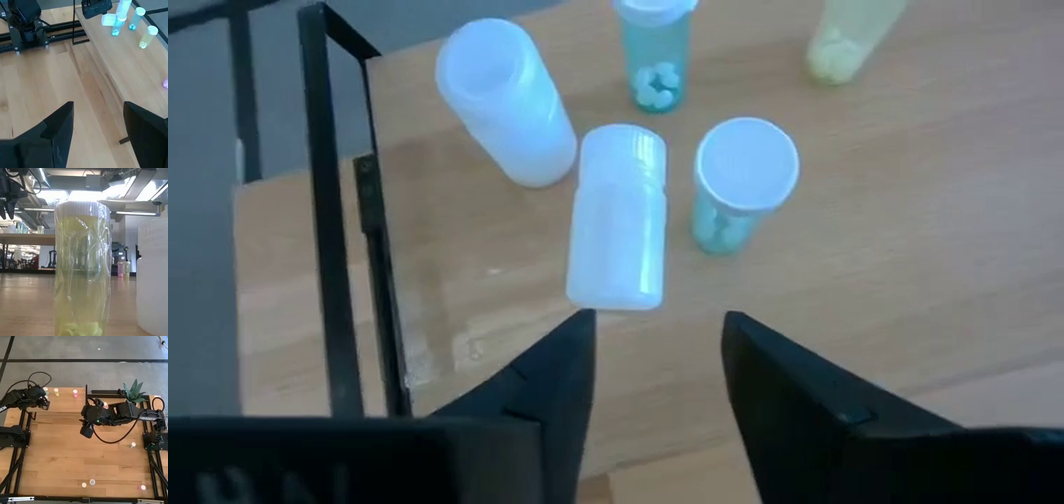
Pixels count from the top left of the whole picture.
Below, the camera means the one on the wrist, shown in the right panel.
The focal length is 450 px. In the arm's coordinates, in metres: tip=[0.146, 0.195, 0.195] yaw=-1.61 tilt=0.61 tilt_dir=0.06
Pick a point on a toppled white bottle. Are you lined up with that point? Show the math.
Toppled white bottle: pixel (616, 217)
Going straight down, the gripper lands at: (658, 351)
Error right in the image ≈ -0.014 m
Error up in the image ≈ 0.040 m
Image right, in the arm's axes = (cos(yaw), sin(yaw)) = (cos(-1.61), sin(-1.61)) = (-0.039, -0.999)
Image up, in the arm's axes = (-sin(yaw), cos(yaw)) = (0.999, -0.039)
Move = error right × image right + error up × image up = -0.014 × (-0.039, -0.999) + 0.040 × (0.999, -0.039) = (0.041, 0.012) m
New position = tip + move = (0.146, 0.195) + (0.041, 0.012) = (0.187, 0.207) m
Distance to move = √(0.041² + 0.012²) = 0.043 m
Lined up (within 0.02 m)? 0.043 ≥ 0.02, so no
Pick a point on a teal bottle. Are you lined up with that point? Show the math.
Teal bottle: pixel (742, 183)
Going straight down, the gripper lands at: (658, 351)
Error right in the image ≈ 0.021 m
Error up in the image ≈ 0.039 m
Image right, in the arm's axes = (cos(yaw), sin(yaw)) = (cos(-1.61), sin(-1.61)) = (-0.039, -0.999)
Image up, in the arm's axes = (-sin(yaw), cos(yaw)) = (0.999, -0.039)
Move = error right × image right + error up × image up = 0.021 × (-0.039, -0.999) + 0.039 × (0.999, -0.039) = (0.038, -0.023) m
New position = tip + move = (0.146, 0.195) + (0.038, -0.023) = (0.184, 0.172) m
Distance to move = √(0.038² + (-0.023)²) = 0.044 m
Lined up (within 0.02 m)? 0.044 ≥ 0.02, so no
